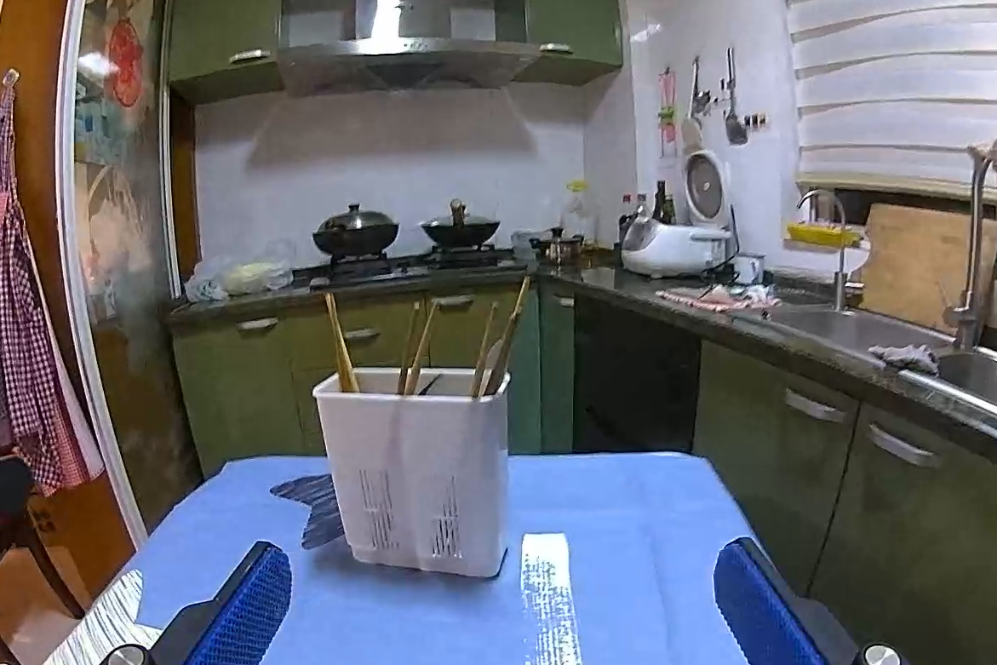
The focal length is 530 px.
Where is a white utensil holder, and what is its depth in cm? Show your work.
Pixel: (417, 467)
Endpoints: (331, 470), (507, 473)
Apparent size = sqrt((507 - 331)**2 + (473 - 470)**2) = 176 px
Physical size ~ 14.0 cm
Distance from the camera = focal length * physical size / apparent size = 530 * 14.0 / 176 = 42.2 cm
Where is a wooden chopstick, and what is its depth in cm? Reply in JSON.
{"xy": [341, 352], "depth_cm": 42.9}
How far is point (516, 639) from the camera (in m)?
0.348
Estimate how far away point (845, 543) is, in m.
0.678
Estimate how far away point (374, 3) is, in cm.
152.4
